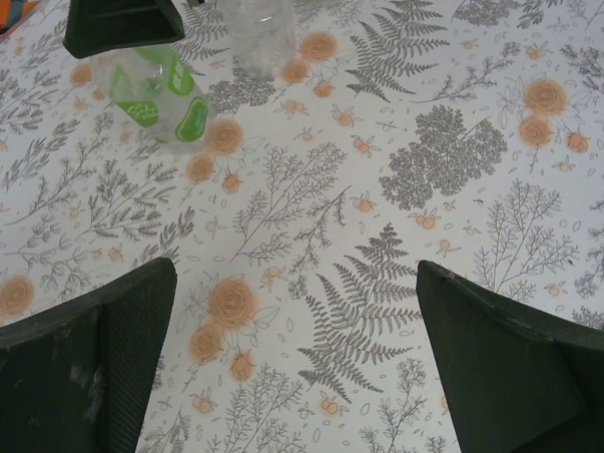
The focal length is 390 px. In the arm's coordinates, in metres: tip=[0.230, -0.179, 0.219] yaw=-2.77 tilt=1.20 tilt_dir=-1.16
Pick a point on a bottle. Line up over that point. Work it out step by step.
Bottle: at (146, 79)
Where the gripper would land: (324, 315)
Offset right in the picture ~ -0.129 m
Offset up in the picture ~ 0.173 m
Picture right, in the arm's axes = (cos(yaw), sin(yaw)) = (cos(-2.77), sin(-2.77)) = (-0.932, -0.363)
Picture up, in the arm's axes = (-sin(yaw), cos(yaw)) = (0.363, -0.932)
Move = offset right * picture right + offset up * picture up = -0.129 * (-0.932, -0.363) + 0.173 * (0.363, -0.932) = (0.183, -0.114) m
Goal = tip + move = (0.230, -0.179) + (0.183, -0.114) = (0.413, -0.293) m
Length of the move = sqrt(0.183**2 + (-0.114)**2) = 0.216 m
Lined up already (within 0.02 m)? 0.216 >= 0.02, so no
